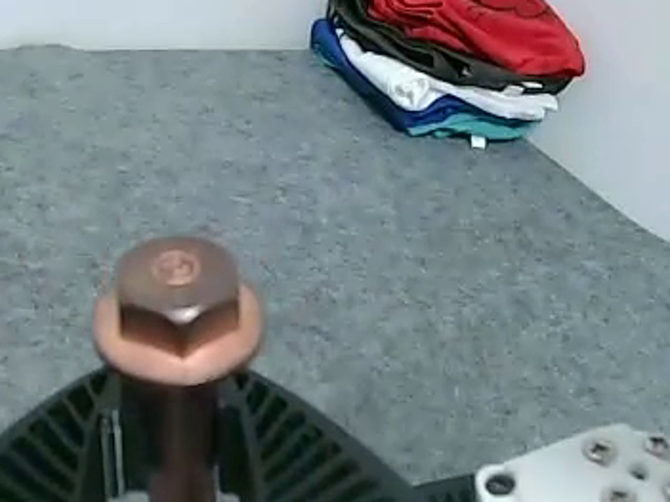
Comparing the point at [512, 153] with the copper bolt seen at [176, 409], the nearer to the camera is the copper bolt seen at [176, 409].
The image puts the point at [195, 20] at a depth of 25.6 inches.
Out of the point at [314, 159] and the point at [390, 375], closest to the camera is the point at [390, 375].
The point at [443, 304] has a depth from the camera of 20.6 inches.
From where the picture was taken, the point at [459, 355] is about 19.3 inches away.
